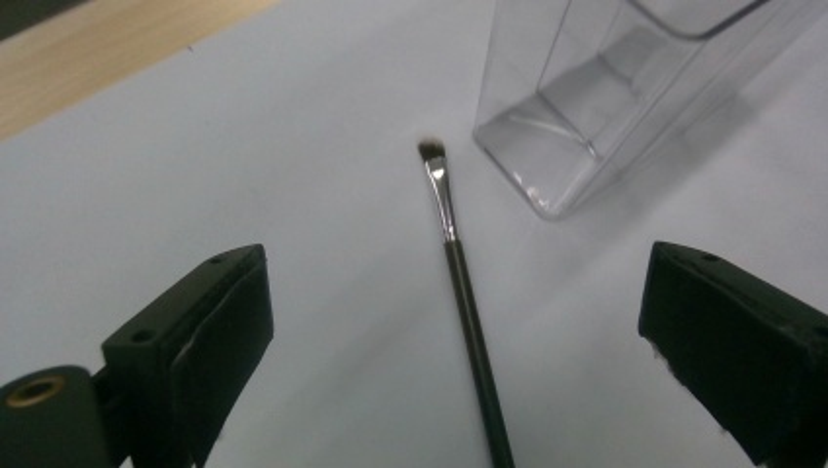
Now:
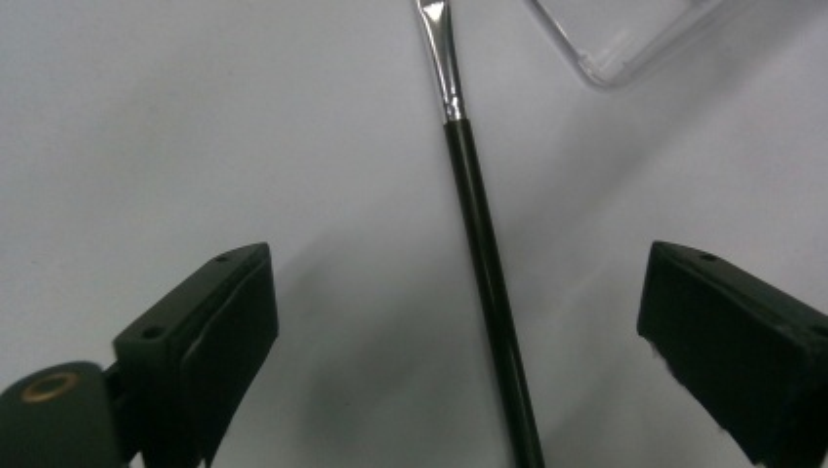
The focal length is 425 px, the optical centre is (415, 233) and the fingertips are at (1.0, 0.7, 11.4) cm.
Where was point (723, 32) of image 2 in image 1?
[629, 185]
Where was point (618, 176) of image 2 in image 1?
[566, 277]
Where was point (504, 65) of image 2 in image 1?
[484, 207]
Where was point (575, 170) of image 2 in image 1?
[535, 274]
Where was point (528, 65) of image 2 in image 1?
[499, 206]
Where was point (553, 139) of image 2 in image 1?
[519, 253]
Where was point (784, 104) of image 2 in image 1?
[678, 230]
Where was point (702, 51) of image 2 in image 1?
[616, 196]
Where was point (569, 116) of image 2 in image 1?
[529, 238]
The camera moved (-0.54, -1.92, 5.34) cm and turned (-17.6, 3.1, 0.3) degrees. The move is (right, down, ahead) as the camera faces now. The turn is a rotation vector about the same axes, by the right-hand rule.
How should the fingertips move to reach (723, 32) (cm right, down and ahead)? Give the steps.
Same point in image 1: (629, 185)
Lens distortion: small
Corrected for the turn = (629, 185) rotated by (17.6, -3.1, -0.3) degrees = (617, 45)
Shift in x = 617 - 723 = -106 px
Pixels from centre = 617 - 415 = 202 px
Depth = (focal length · move right - pixels from centre · move ahead) / shift = (425 · (-0.54) - 202 · 5.34) / (-106) = (-229.5 - 1078.68) / (-106) = -1308.18 / (-106) = 12.3 cm
Right of the camera ≈ 9.0 cm
Down from the camera ≈ -6.0 cm
Offset = (right, down, depth) - fingertips = (9.0, -6.0, 12.3) - (1.0, 0.7, 11.4) = (8.0, -6.7, 0.9) cm
Would the fingertips close on that exact spot? no
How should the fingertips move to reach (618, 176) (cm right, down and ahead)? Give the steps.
Same point in image 1: (566, 277)
Lens distortion: small
Corrected for the turn = (566, 277) rotated by (17.6, -3.1, -0.3) degrees = (542, 145)
Shift in x = 542 - 618 = -76 px
Pixels from centre = 542 - 415 = 127 px
Depth = (focal length · move right - pixels from centre · move ahead) / shift = (425 · (-0.54) - 127 · 5.34) / (-76) = (-229.5 - 678.18) / (-76) = -907.68 / (-76) = 11.9 cm
Right of the camera = (x - centre x) · depth / focal length = (618 - 415) · 11.9 / 425 = 5.7 cm
Down from the camera = (y - centre y) · depth / focal length = (176 - 233) · 11.9 / 425 = -1.6 cm
Offset = (right, down, depth) - fingertips = (5.7, -1.6, 11.9) - (1.0, 0.7, 11.4) = (4.7, -2.3, 0.5) cm
Would the fingertips close on that exact spot? no
